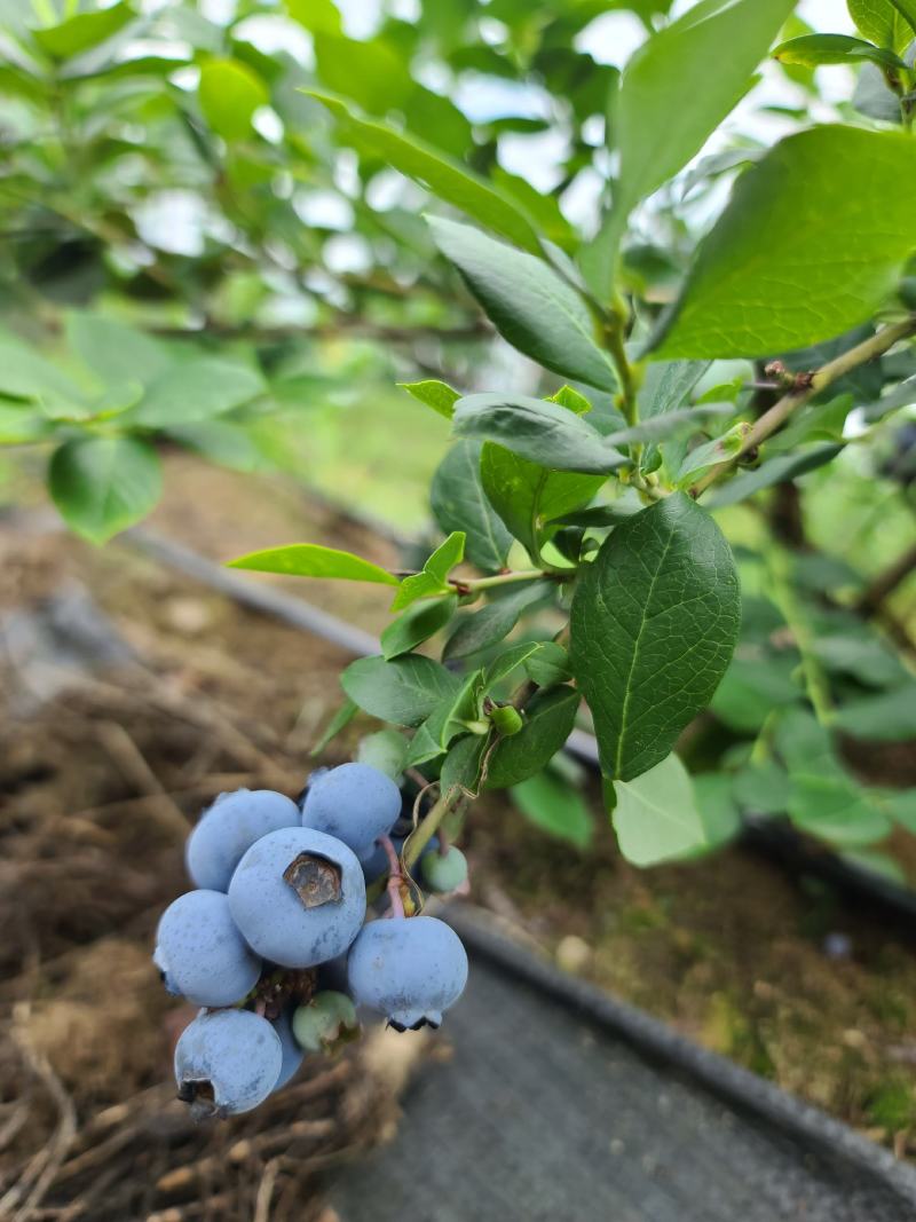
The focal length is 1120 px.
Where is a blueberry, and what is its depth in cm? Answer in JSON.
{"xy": [298, 897], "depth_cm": 12.7}
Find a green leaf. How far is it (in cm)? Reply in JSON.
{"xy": [654, 630], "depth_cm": 13.9}
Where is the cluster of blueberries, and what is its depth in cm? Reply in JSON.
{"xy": [299, 933], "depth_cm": 12.7}
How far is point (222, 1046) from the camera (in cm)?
13.0
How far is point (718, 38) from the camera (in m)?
0.11
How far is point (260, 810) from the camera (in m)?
0.14
